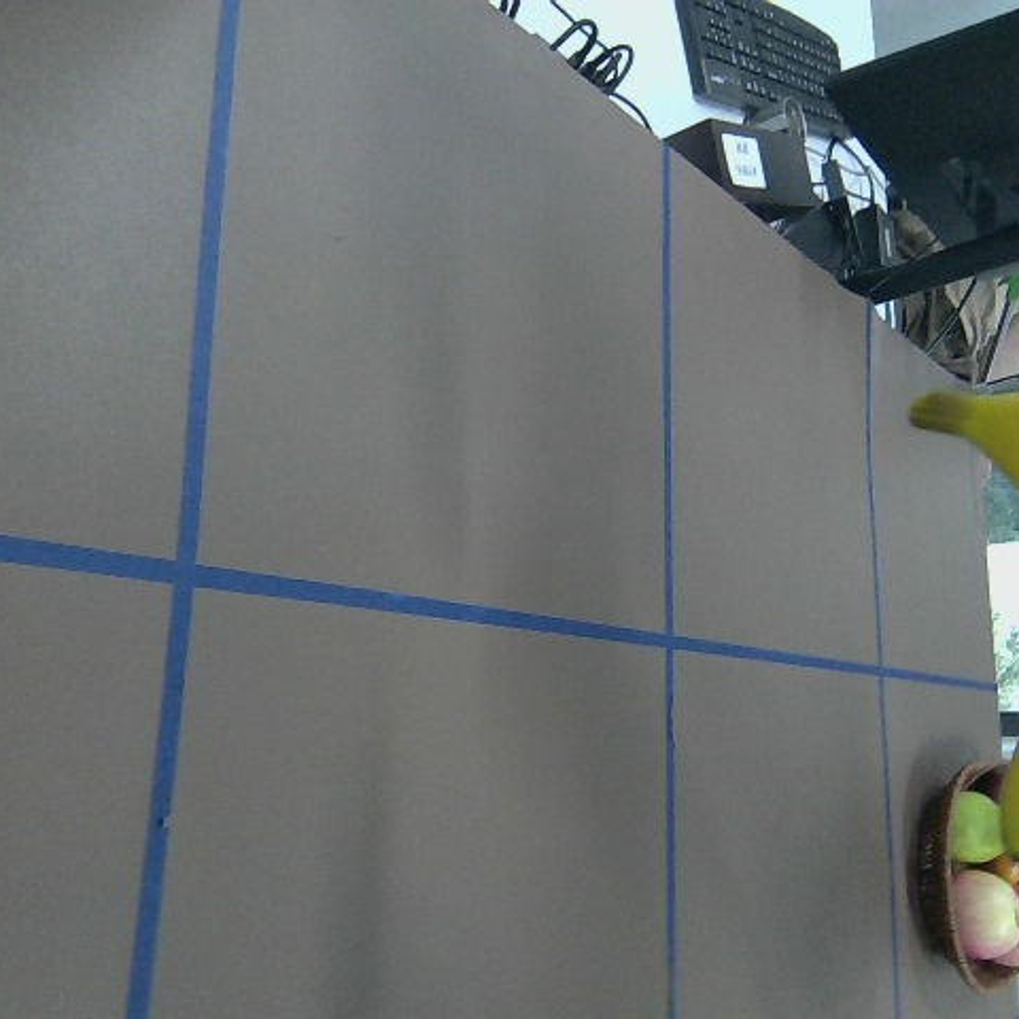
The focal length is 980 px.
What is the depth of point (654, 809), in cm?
67.3
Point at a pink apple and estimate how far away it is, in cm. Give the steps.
Position in the image: (986, 903)
Endpoints: (986, 873), (986, 958)
Span in pixels = 958 − 873 = 85 px
Actual span ≈ 8.1 cm
Depth = focal length × actual span ÷ span in pixels = 980 × 8.1 ÷ 85 = 93.4 cm
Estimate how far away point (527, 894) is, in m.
0.566
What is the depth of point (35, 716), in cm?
37.4
